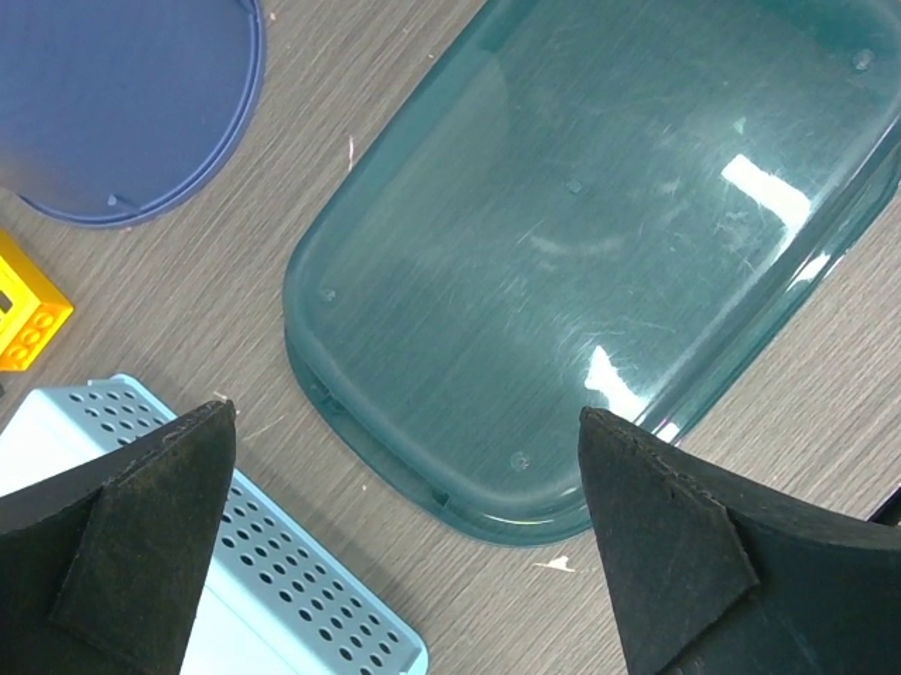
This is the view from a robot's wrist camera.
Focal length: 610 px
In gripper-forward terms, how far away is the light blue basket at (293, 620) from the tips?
1.1 centimeters
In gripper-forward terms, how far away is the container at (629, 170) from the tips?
22.6 centimeters
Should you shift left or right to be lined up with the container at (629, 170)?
Right
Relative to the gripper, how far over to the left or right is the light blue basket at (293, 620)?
6.1 centimeters left
